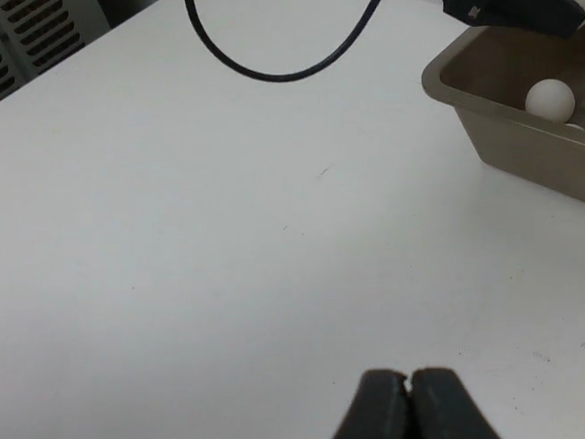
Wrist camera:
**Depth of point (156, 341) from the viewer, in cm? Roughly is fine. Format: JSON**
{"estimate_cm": 61}

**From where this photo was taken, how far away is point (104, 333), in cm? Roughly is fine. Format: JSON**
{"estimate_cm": 63}

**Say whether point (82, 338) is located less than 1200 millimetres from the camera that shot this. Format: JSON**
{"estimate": true}

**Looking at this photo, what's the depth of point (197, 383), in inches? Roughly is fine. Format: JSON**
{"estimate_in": 23}

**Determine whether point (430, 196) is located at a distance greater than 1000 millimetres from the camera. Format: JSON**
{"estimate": false}

